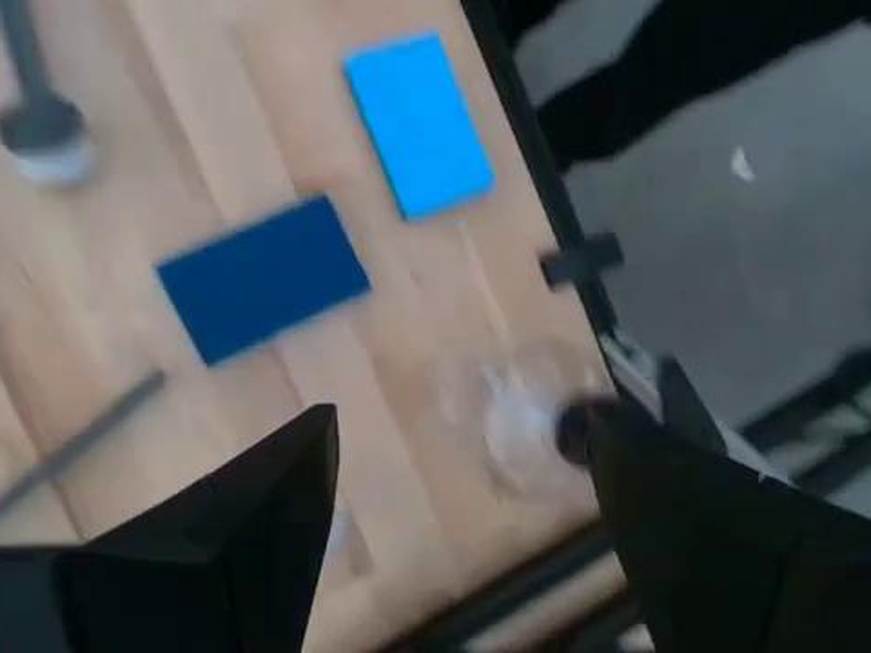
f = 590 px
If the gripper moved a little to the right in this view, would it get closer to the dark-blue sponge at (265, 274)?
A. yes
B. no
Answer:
B
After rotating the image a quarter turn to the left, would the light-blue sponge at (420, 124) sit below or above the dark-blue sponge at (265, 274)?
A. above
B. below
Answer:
A
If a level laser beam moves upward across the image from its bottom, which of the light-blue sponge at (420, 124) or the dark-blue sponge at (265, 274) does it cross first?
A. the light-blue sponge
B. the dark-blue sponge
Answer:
B
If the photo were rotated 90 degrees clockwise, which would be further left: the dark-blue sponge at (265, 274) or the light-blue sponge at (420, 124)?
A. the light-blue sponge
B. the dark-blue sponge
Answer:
B
